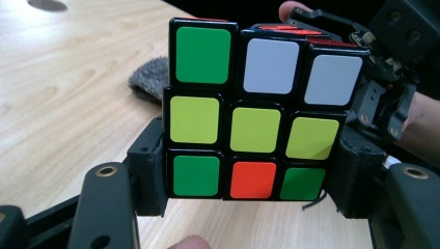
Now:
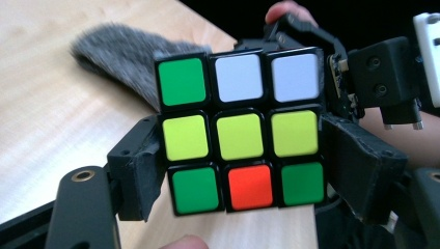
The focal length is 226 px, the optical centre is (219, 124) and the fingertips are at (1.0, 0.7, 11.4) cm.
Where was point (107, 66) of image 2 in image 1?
[157, 94]
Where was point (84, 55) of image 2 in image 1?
[138, 85]
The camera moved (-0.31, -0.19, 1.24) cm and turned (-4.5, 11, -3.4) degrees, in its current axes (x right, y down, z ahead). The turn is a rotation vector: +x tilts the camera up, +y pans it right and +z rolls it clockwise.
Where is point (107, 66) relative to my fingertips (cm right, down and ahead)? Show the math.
In image 1: (157, 94)
Lens distortion: small
Without the rotation = (157, 94) rotated by (4.5, -11, 3.4) degrees = (108, 67)
Shift in x = 108 - 107 = 1 px, too small to triangulate
Depth: about 20.8 cm
Right of the camera = (x - centre x) * depth / focal length = (107 - 219) * 20.8 / 226 = -10.3 cm
Down from the camera = (y - centre y) * depth / focal length = (66 - 124) * 20.8 / 226 = -5.3 cm
From the fingertips = (right, down, depth) - fingertips = (-10.3, -5.3, 20.8) - (1.0, 0.7, 11.4) = (-11.3, -6.0, 9.4) cm
If I closed now, would that point be between the fingertips? no
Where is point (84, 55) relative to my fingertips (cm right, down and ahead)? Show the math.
In image 1: (138, 85)
Lens distortion: small
Without the rotation = (138, 85) rotated by (4.5, -11, 3.4) degrees = (86, 55)
Shift in x = 86 - 84 = 2 px, too small to triangulate
Depth: about 21.2 cm
Right of the camera = (x - centre x) * depth / focal length = (84 - 219) * 21.2 / 226 = -12.7 cm
Down from the camera = (y - centre y) * depth / focal length = (55 - 124) * 21.2 / 226 = -6.5 cm
From the fingertips = (right, down, depth) - fingertips = (-12.7, -6.5, 21.2) - (1.0, 0.7, 11.4) = (-13.7, -7.2, 9.8) cm
If I closed now, would that point be between the fingertips? no
